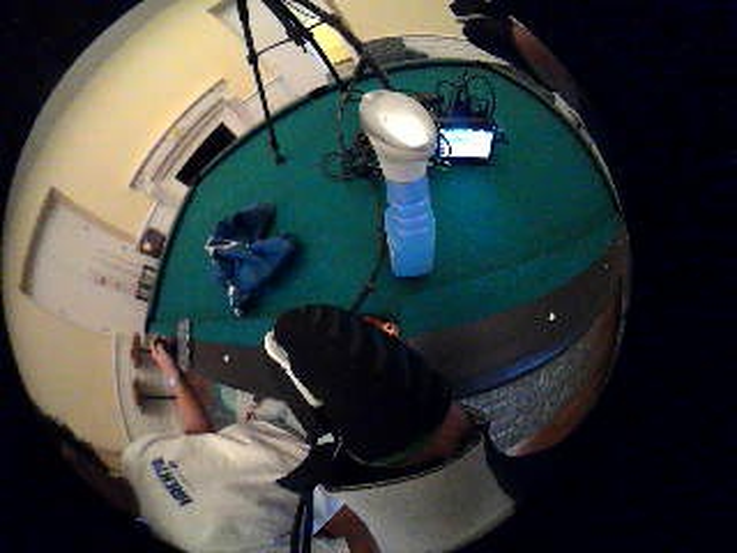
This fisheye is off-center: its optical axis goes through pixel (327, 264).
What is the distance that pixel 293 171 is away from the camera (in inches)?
21.59

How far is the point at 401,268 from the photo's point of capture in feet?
0.763

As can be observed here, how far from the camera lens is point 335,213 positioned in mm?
395

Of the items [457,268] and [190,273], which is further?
[190,273]

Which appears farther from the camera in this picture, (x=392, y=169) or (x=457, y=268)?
(x=457, y=268)

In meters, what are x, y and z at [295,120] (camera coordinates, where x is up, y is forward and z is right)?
(0.758, 0.769, -0.163)

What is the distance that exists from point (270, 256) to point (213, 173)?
4.043 ft

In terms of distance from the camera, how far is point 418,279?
26.8cm

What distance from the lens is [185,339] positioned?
1.321 feet

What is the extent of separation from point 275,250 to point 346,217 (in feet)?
0.543

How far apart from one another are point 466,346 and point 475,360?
0.023 metres

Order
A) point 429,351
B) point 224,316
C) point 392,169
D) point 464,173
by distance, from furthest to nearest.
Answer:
1. point 224,316
2. point 464,173
3. point 429,351
4. point 392,169

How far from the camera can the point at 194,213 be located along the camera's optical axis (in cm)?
93.1

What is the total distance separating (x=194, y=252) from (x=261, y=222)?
49.9 cm

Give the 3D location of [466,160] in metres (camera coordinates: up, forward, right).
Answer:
(0.226, 0.284, 0.301)

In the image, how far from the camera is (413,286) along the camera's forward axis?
26.8 cm

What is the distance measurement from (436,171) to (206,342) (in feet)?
2.223

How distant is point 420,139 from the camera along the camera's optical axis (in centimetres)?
7.2

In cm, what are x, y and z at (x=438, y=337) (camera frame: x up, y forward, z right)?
(-9.2, 19.2, 14.1)

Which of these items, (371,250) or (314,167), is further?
(314,167)

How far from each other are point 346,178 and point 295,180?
0.187 meters

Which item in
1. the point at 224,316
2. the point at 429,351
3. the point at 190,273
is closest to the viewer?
the point at 429,351

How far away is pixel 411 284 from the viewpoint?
0.889 ft
